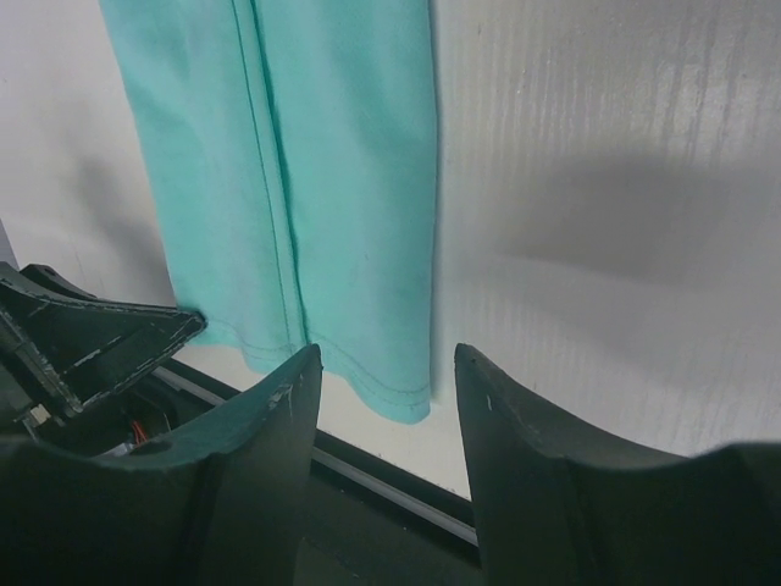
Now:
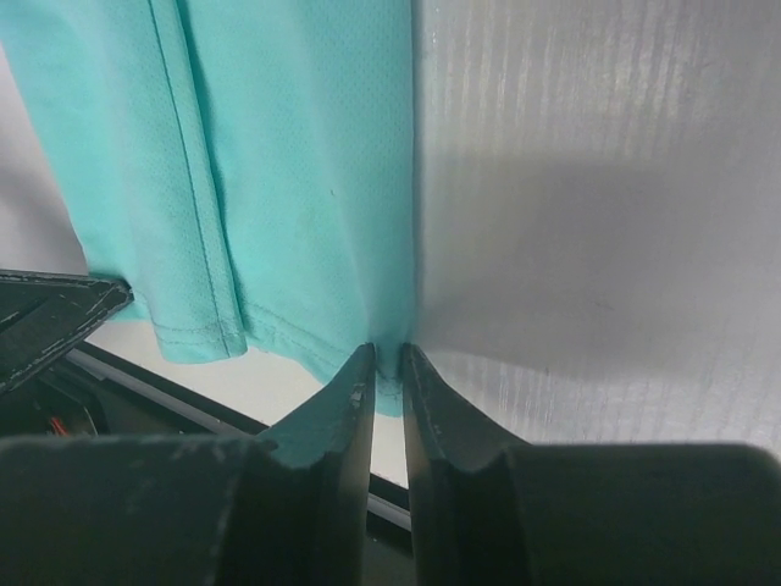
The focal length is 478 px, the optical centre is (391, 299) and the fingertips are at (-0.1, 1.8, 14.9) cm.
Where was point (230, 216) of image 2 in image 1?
[301, 266]
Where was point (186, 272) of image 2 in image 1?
[267, 307]
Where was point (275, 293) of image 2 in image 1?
[331, 326]
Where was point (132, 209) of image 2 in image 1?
[230, 262]
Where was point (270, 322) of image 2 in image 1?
[327, 348]
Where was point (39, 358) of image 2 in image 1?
[135, 372]
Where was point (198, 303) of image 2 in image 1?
[275, 330]
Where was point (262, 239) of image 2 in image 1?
[326, 285]
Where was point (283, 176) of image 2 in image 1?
[345, 241]
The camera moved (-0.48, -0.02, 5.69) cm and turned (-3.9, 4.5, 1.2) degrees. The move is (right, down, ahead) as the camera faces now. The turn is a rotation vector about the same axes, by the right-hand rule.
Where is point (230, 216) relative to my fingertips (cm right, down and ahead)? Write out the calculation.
In image 1: (301, 266)
Lens distortion: small
With the camera's turn undone = (301, 266) rotated by (3.9, -4.5, -1.2) degrees = (260, 235)
Shift in x = 260 − 230 = 30 px
Pixels from centre = 260 − 391 = -131 px
Depth = (focal length × move right − pixels from centre × move ahead) / shift = (478 × (-0.48) − (-131) × 5.69) / 30 = (-229.44 − (-745.39)) / 30 = 515.95 / 30 = 17.2 cm
Right of the camera = (x − centre x) × depth / focal length = (230 − 391) × 17.2 / 478 = -5.8 cm
Down from the camera = (y − centre y) × depth / focal length = (216 − 299) × 17.2 / 478 = -3.0 cm
Offset = (right, down, depth) − fingertips = (-5.8, -3.0, 17.2) − (-0.1, 1.8, 14.9) = (-5.7, -4.8, 2.3) cm
Is that point where the fingertips would close? no
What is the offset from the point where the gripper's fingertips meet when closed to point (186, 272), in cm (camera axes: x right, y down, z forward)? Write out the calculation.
In image 1: (267, 307)
Lens distortion: small
With the camera's turn undone = (267, 307) rotated by (3.9, -4.5, -1.2) degrees = (226, 277)
Shift in x = 226 − 186 = 40 px
Pixels from centre = 226 − 391 = -165 px
Depth = (focal length × move right − pixels from centre × move ahead) / shift = (478 × (-0.48) − (-165) × 5.69) / 40 = (-229.44 − (-938.85)) / 40 = 709.41 / 40 = 17.7 cm
Right of the camera = (x − centre x) × depth / focal length = (186 − 391) × 17.7 / 478 = -7.6 cm
Down from the camera = (y − centre y) × depth / focal length = (272 − 299) × 17.7 / 478 = -1.0 cm
Offset = (right, down, depth) − fingertips = (-7.6, -1.0, 17.7) − (-0.1, 1.8, 14.9) = (-7.5, -2.8, 2.8) cm
Is that point where the fingertips would close? no
